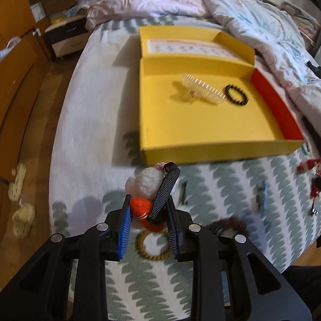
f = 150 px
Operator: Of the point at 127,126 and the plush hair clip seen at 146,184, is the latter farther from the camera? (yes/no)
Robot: No.
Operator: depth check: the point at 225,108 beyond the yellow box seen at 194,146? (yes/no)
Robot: Yes.
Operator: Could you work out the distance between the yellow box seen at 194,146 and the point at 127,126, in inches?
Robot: 5.4 in.
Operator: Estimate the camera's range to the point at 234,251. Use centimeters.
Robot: 5.8 cm.
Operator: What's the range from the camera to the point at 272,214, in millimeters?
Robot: 222 mm.
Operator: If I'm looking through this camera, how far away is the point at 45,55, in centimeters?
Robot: 89.3 cm.
